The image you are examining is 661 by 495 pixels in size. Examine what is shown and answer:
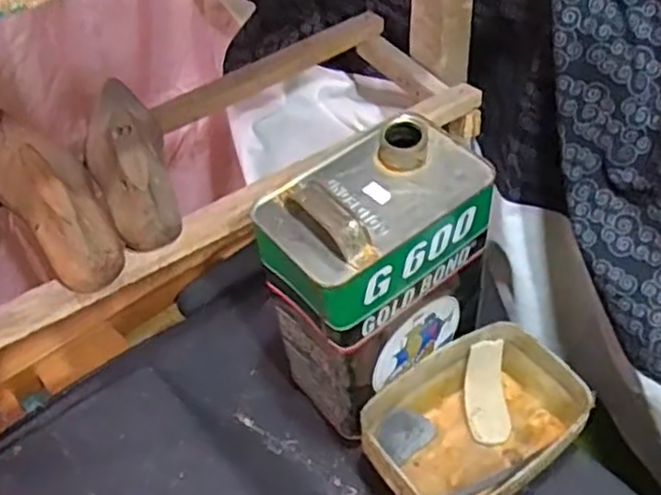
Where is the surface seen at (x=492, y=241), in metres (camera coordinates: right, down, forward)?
(0.201, -0.008, 0.888)

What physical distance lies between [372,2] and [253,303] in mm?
394

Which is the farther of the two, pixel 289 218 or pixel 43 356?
pixel 43 356

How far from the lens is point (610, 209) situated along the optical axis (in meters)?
0.71

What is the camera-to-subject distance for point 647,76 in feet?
2.12

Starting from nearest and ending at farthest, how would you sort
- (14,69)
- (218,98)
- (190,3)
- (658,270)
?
(658,270) < (218,98) < (14,69) < (190,3)

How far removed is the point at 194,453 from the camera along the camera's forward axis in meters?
0.66

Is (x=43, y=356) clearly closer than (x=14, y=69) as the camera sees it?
Yes

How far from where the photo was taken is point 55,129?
0.97 metres

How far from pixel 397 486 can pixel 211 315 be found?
0.949 feet

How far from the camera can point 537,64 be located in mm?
727

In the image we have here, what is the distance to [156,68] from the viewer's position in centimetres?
108.8

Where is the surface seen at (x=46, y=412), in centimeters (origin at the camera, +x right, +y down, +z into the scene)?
(-27.6, 16.1, 69.8)

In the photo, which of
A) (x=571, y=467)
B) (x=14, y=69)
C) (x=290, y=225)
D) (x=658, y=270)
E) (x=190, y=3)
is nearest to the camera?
(x=290, y=225)

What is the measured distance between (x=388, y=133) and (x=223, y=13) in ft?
2.04

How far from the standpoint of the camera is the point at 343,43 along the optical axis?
850 millimetres

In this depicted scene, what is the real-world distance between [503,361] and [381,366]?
153mm

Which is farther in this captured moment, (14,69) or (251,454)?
(14,69)

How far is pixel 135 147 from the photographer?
59.6 cm

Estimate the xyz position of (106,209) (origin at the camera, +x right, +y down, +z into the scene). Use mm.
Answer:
(-195, -33, 627)

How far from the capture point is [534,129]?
763mm

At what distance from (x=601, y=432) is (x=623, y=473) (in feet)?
0.19

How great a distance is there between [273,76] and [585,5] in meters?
0.35
